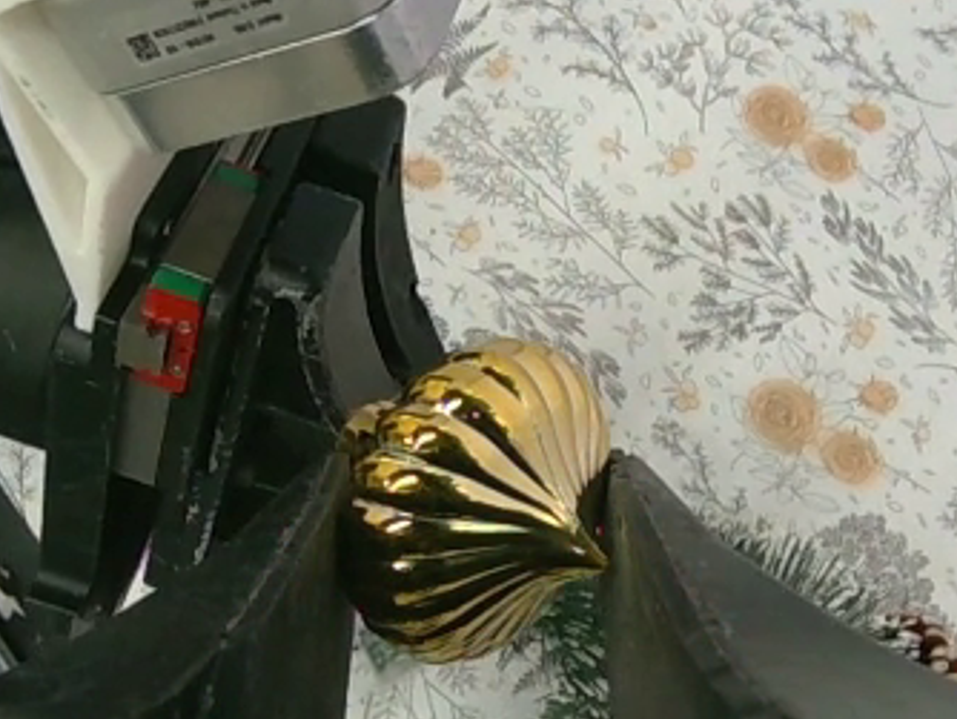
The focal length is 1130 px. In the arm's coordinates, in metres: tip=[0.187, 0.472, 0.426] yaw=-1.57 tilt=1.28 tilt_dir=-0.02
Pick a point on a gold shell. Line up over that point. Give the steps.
Gold shell: at (477, 471)
Spot straight below the gripper: (470, 487)
Offset right in the picture: about 0.000 m
Offset up in the picture: about -0.002 m
Picture right, in the arm's axes = (cos(yaw), sin(yaw)) = (cos(-1.57), sin(-1.57)) = (0.001, -1.000)
Picture up, in the arm's axes = (-sin(yaw), cos(yaw)) = (1.000, 0.001)
Move = offset right * picture right + offset up * picture up = 0.000 * (0.001, -1.000) + (-0.002) * (1.000, 0.001) = (-0.002, 0.000) m
Target = tip + move = (0.187, 0.472) + (-0.002, 0.000) = (0.185, 0.472) m
Length of the move = sqrt((-0.002)^2 + 0.000^2) = 0.002 m
Lined up already (within 0.02 m)? 0.002 < 0.02, so yes
